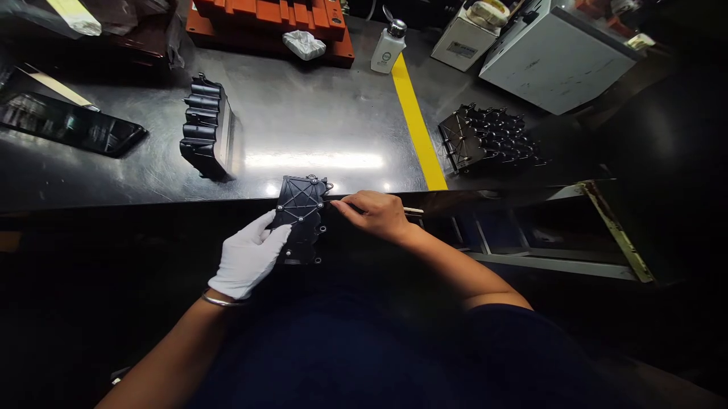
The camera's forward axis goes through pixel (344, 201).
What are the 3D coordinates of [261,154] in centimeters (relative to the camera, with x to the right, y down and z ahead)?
(-14.9, -11.1, 32.0)

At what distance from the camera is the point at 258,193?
300 mm

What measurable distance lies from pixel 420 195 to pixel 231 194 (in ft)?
2.403

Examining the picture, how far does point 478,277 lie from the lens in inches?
10.26

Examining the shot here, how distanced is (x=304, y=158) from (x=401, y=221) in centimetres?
22.7

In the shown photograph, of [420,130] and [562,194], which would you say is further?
[562,194]

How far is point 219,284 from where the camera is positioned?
0.653 feet

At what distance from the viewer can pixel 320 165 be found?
1.111 ft

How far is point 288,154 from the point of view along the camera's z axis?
13.01 inches

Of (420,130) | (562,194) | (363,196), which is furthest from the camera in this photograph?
(562,194)

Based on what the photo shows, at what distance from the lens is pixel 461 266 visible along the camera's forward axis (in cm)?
26.2

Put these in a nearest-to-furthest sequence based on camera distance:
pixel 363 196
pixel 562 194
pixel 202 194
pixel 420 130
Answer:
pixel 363 196 < pixel 202 194 < pixel 420 130 < pixel 562 194

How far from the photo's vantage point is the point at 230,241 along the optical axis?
216 millimetres

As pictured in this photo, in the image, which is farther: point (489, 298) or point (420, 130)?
point (420, 130)

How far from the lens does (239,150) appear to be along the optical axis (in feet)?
1.137

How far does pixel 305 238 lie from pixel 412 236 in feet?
0.508

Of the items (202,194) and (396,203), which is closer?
(396,203)

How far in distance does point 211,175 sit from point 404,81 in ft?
1.796

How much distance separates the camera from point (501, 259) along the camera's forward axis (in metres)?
0.670

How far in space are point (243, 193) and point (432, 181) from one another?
37.3cm

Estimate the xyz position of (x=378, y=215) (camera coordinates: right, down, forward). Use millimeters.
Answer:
(45, 23, 234)

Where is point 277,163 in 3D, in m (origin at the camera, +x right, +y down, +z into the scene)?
(-0.121, -0.090, 0.320)

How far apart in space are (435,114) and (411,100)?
7.9 centimetres
